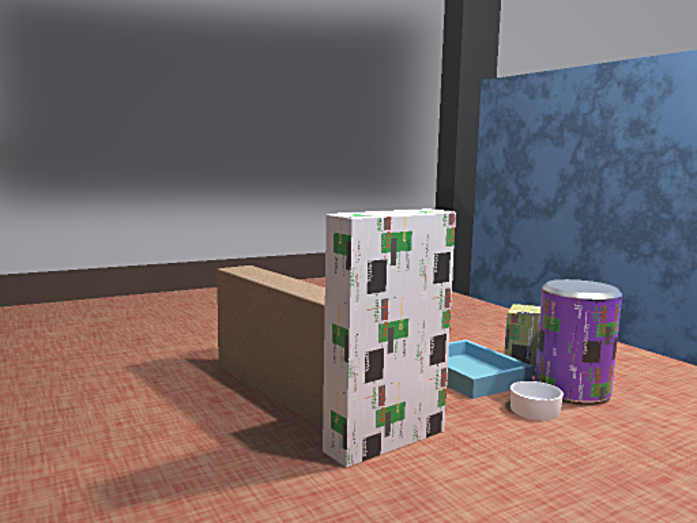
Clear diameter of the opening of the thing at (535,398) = 44mm
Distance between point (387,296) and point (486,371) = 253mm
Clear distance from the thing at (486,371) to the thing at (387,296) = 75mm
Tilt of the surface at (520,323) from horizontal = 90°
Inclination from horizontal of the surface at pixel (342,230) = 90°
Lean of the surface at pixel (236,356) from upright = 0°
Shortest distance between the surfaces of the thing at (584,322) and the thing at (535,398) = 13mm
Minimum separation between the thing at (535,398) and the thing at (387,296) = 81mm
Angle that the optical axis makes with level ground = 10°
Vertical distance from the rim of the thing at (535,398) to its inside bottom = 15mm
